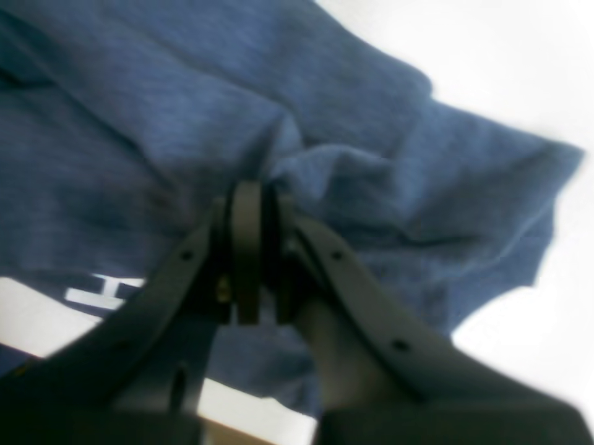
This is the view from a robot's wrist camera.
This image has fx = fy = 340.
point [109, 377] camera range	0.048 m
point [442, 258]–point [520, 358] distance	0.106 m
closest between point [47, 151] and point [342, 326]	point [342, 326]
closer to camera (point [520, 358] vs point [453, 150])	point [453, 150]
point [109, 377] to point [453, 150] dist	0.152 m
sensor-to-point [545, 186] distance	0.155 m
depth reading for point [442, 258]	0.156 m
